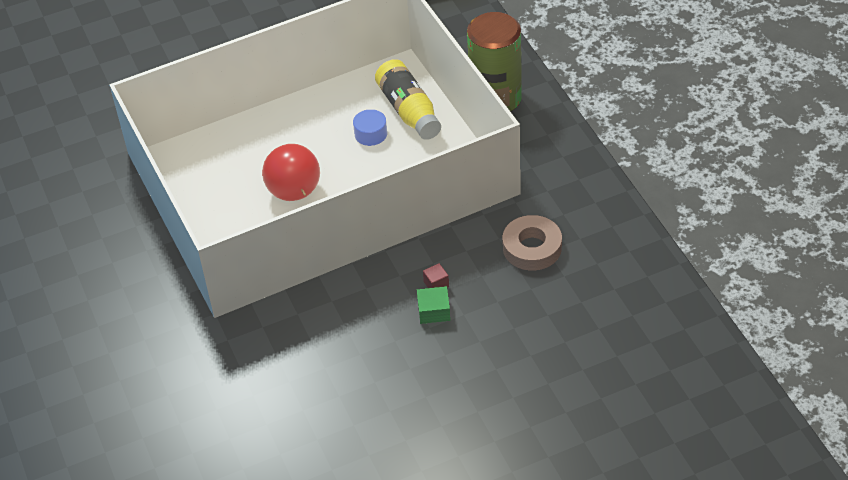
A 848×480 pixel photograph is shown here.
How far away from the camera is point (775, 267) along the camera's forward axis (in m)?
2.93

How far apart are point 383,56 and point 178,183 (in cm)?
32.8

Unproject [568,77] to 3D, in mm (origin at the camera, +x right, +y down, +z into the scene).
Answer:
(288, -324, 3276)

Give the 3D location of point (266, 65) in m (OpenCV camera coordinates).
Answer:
(-0.199, -0.220, 2.075)

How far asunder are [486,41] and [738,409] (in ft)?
1.79

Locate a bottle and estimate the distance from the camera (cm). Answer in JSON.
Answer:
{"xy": [408, 98], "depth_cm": 205.1}

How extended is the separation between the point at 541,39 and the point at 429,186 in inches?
59.19

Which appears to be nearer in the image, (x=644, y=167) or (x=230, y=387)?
(x=230, y=387)

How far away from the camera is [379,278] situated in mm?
1921

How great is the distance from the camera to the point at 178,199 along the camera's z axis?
2.02 meters

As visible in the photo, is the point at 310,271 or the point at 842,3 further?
the point at 842,3

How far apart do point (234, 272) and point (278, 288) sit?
73mm

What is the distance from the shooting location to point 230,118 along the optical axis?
2104 millimetres

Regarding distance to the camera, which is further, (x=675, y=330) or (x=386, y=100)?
(x=386, y=100)

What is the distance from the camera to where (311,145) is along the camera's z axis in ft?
6.77

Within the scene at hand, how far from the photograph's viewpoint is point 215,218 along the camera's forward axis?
6.536 ft

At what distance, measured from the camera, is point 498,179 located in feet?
6.42

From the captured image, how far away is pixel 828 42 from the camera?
330.3 centimetres
